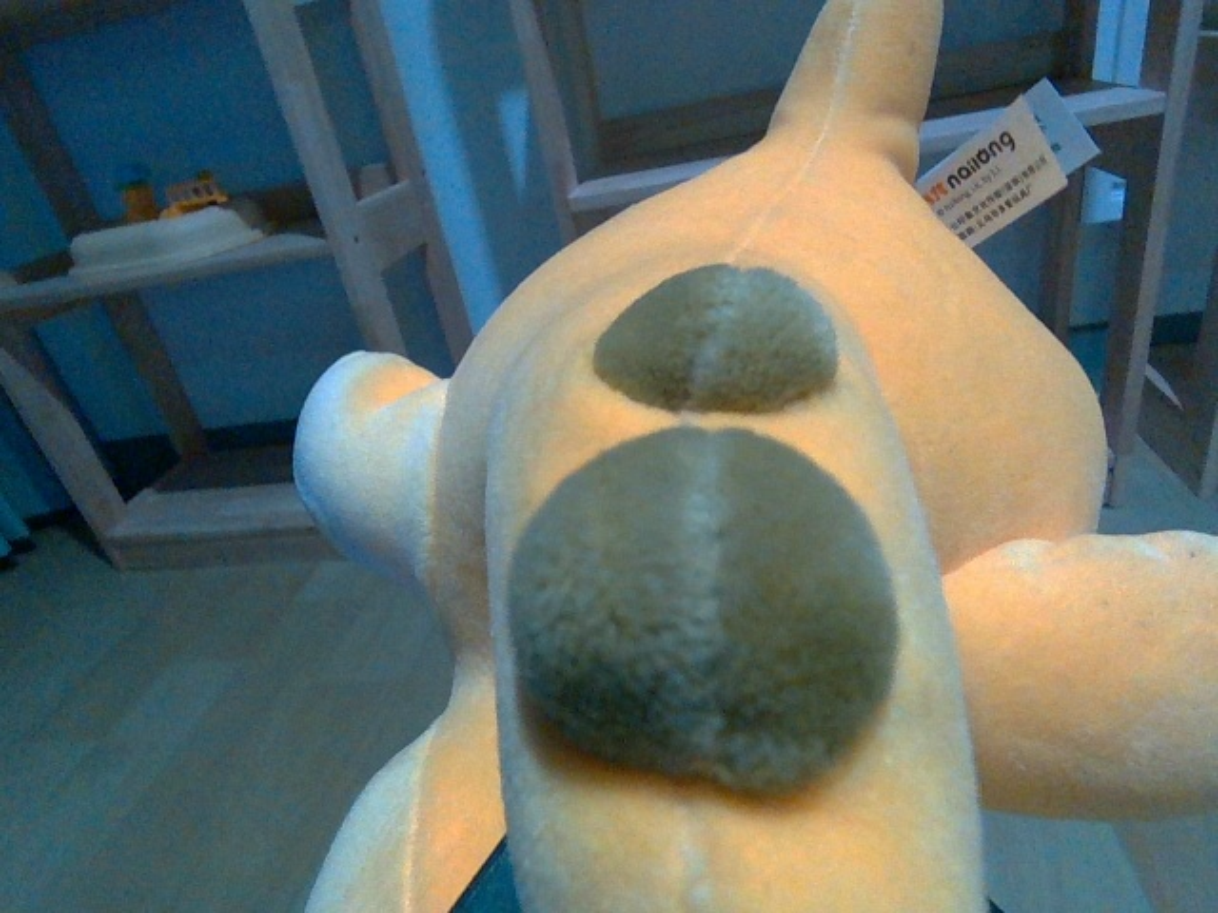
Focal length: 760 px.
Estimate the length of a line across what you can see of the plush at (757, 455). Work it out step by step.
Physical size ≈ 15.1 cm
Opposite edges: (297, 458), (1104, 454)
Apparent size = √((1104 − 297)² + (458 − 454)²) = 807 px
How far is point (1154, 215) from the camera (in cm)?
81.4
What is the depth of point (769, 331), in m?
0.067
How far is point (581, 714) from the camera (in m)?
0.063
